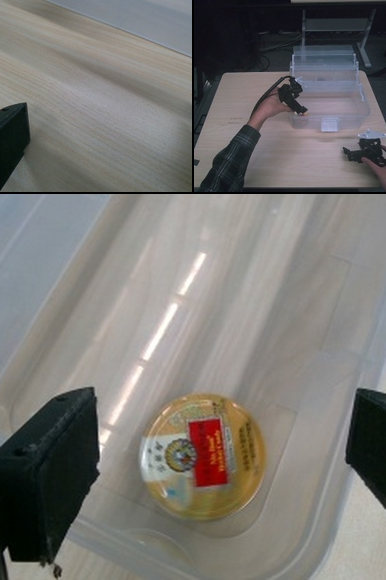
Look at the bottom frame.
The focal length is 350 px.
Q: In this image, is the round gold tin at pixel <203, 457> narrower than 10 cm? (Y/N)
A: Y
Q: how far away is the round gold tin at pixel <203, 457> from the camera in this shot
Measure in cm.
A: 19.5 cm from the camera.
